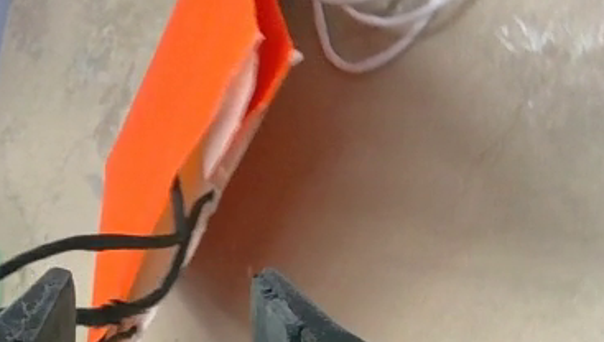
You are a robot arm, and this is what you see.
Need to know the nearer one: the spot at pixel (553,293) or the spot at pixel (4,41).
The spot at pixel (553,293)
Give the depth of the spot at pixel (591,64) relative to the camera. (in centimetres)
28.8 centimetres
Which one is deeper in the image, the spot at pixel (566,332) or the spot at pixel (376,278)?
The spot at pixel (376,278)
the spot at pixel (430,319) or the spot at pixel (10,194) nearer to camera
The spot at pixel (430,319)
what's the real distance the spot at pixel (4,41) to the spot at pixel (376,278)
(in centimetres)
57.6 centimetres
